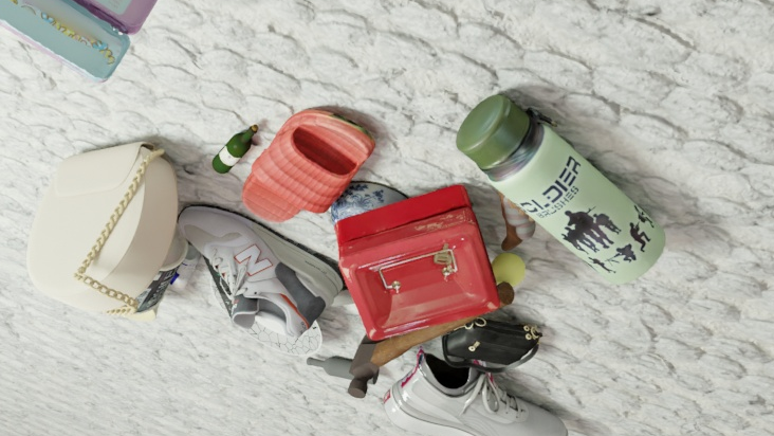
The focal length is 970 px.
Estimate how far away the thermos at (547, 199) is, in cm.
94.8
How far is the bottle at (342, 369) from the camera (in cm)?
149.2
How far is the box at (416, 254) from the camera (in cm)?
108.3
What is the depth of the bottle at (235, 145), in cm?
113.2
